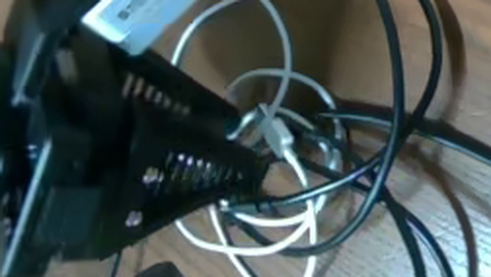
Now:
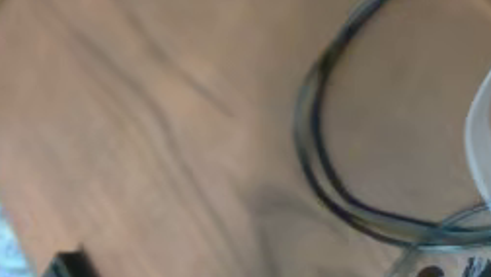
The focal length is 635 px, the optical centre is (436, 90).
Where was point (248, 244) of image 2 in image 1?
hidden
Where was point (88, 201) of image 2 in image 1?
out of view
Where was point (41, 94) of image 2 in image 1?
out of view
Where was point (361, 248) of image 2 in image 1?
hidden
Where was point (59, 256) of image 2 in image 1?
out of view
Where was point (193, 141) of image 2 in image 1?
out of view
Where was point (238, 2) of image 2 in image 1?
out of view
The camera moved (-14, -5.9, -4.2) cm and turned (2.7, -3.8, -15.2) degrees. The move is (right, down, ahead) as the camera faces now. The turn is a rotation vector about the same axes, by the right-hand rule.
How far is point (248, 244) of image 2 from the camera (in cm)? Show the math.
In image 1: hidden, so can't triangulate
Depth by eye ≈ 48.5 cm
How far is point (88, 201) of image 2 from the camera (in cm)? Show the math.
In image 1: out of view, so can't triangulate
Depth by eye ≈ 59.2 cm
